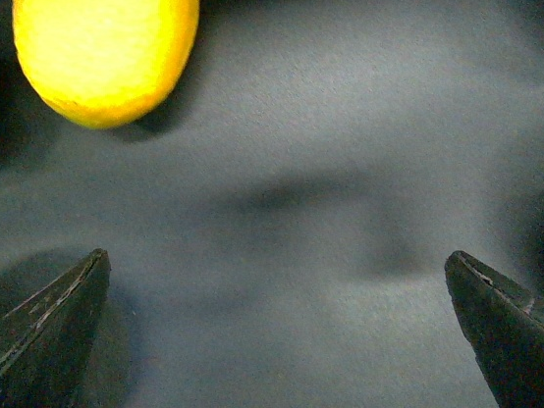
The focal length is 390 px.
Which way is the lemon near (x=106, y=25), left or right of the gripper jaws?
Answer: Left
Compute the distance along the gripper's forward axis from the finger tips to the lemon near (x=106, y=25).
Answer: 5.3cm
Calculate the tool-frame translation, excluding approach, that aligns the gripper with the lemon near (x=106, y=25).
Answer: Left 5.1cm; up 5.0cm
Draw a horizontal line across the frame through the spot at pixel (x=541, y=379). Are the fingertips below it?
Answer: No
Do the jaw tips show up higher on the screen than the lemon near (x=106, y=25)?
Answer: No
